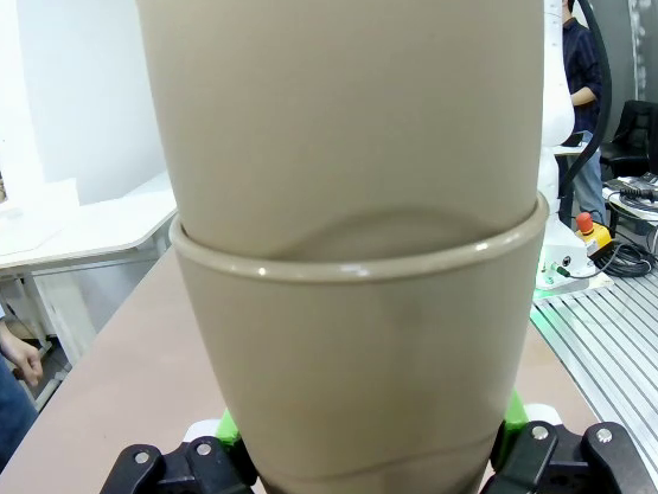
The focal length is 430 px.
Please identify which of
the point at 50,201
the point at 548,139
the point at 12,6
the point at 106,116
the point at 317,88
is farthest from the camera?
the point at 106,116

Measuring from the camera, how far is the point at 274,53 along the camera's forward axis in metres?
0.048

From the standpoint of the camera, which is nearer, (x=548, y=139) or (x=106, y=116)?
(x=548, y=139)

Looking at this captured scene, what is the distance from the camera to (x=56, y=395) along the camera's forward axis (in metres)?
0.453

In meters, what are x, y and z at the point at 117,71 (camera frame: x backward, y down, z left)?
(-2.357, -1.117, 1.342)

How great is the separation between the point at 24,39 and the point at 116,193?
1107 mm

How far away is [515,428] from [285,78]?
0.093 metres

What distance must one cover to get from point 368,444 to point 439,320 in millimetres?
28

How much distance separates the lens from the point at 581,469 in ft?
0.254

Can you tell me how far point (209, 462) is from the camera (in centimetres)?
9.0

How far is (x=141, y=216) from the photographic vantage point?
1.263m

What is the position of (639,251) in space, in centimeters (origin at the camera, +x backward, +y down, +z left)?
(-82.7, 1.1, -72.9)

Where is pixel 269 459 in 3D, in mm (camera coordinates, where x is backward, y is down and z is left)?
(-84, 45, 13)

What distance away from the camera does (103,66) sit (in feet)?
7.186

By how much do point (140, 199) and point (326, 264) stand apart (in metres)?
1.601

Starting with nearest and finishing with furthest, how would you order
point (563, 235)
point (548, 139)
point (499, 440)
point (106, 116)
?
point (499, 440) → point (548, 139) → point (563, 235) → point (106, 116)

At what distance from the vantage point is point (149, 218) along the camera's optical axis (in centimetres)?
123.1

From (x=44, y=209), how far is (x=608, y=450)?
1487 millimetres

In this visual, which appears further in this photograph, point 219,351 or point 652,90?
point 652,90

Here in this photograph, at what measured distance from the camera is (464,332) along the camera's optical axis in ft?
0.208

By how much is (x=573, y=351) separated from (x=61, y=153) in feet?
7.369

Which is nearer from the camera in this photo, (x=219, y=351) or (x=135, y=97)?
(x=219, y=351)

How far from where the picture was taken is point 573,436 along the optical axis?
87mm
